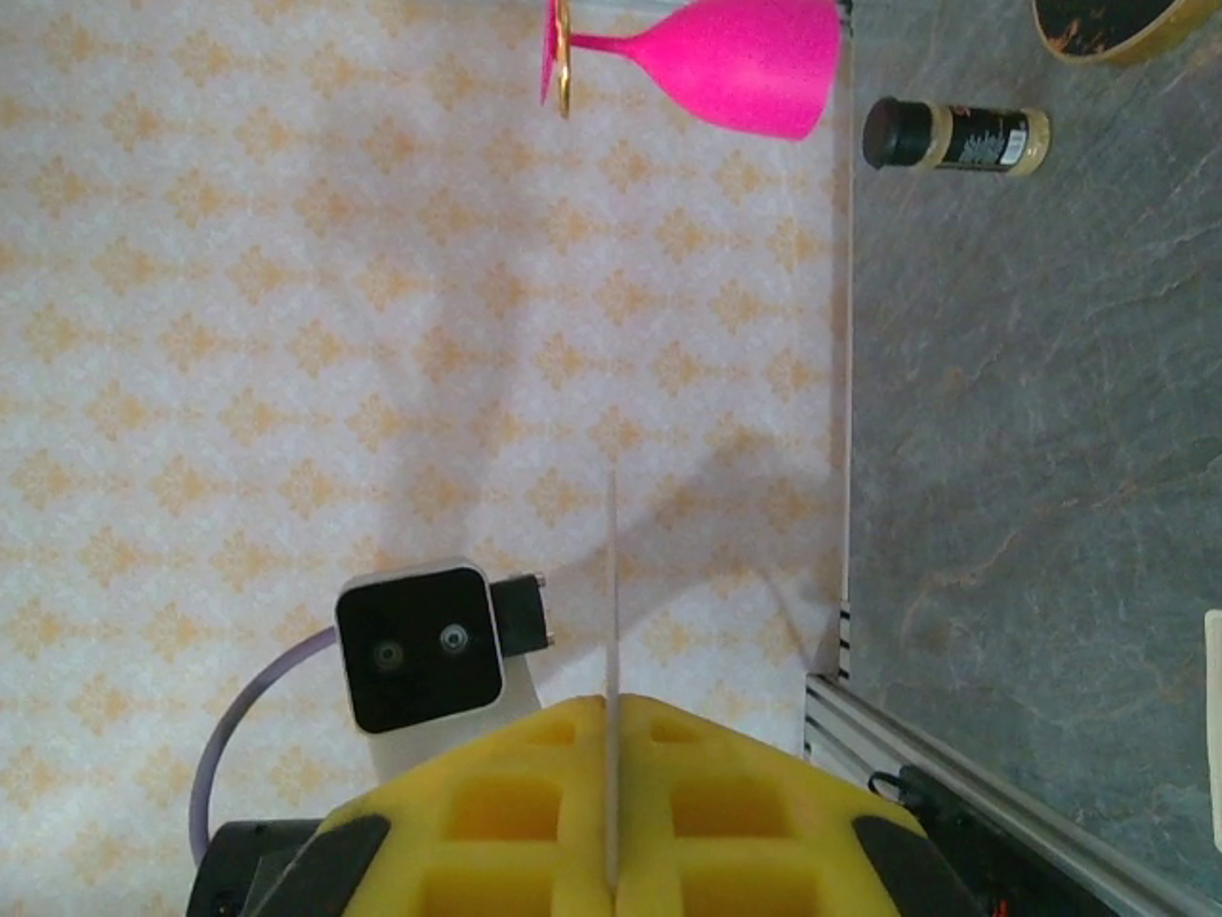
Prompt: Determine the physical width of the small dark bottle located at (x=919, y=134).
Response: Approximately 3.6 centimetres.

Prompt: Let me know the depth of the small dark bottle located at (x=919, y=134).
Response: Approximately 44.0 centimetres.

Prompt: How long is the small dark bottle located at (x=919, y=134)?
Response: Approximately 11.1 centimetres.

